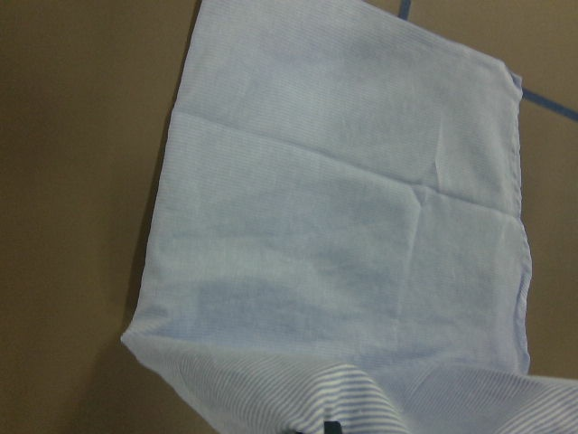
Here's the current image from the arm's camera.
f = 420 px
**Question:** Need the closer of the point at (274, 110) and the point at (494, 310) to the camera.
**Answer:** It's the point at (274, 110).

**Question:** Need the closer of the point at (41, 97) and the point at (421, 67) to the camera.
**Answer:** It's the point at (41, 97).

**Question:** Need the closer of the point at (350, 122) and the point at (86, 47) to the camera.
**Answer:** It's the point at (86, 47).

**Question:** Estimate how far from the lens the point at (181, 52) is.
**Answer:** Approximately 13 inches.

**Question:** What is the Euclidean distance between the point at (274, 110) and the point at (41, 97)?
**Answer:** It's about 7 inches.

